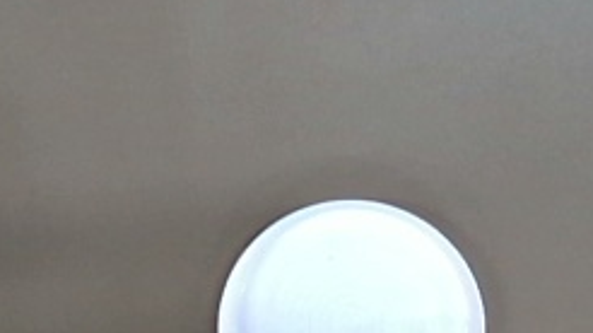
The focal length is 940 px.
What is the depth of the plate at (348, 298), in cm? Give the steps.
Actual span ≈ 18.4 cm
Edges: (218, 330), (483, 330)
Span in pixels = 483 - 218 = 265 px
Distance = focal length * actual span / span in pixels = 940 * 18.4 / 265 = 65.3 cm
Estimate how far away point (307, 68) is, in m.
0.640
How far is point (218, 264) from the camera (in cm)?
65.9
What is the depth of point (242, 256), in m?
0.639
